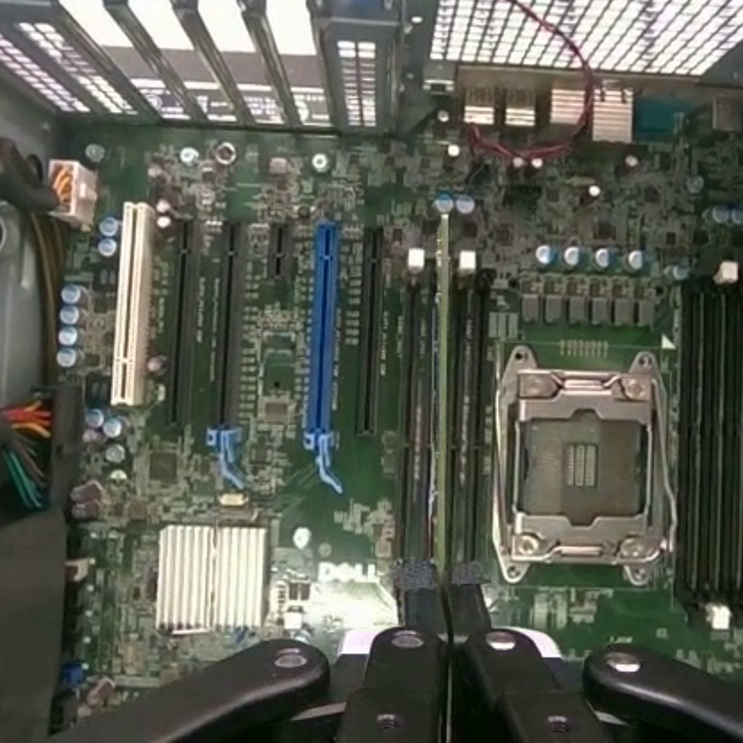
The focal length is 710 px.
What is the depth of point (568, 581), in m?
0.309
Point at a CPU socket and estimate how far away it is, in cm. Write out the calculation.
Pixel: (581, 484)
Edge pixels: (583, 562), (585, 371)
Span in the image = sqrt((585 - 583)^2 + (562 - 371)^2) = 191 px
Actual span: about 8.3 cm
Depth = focal length * actual span / span in the image = 710 * 8.3 / 191 = 30.9 cm
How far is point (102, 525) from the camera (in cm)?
30.3
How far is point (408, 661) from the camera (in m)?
0.094
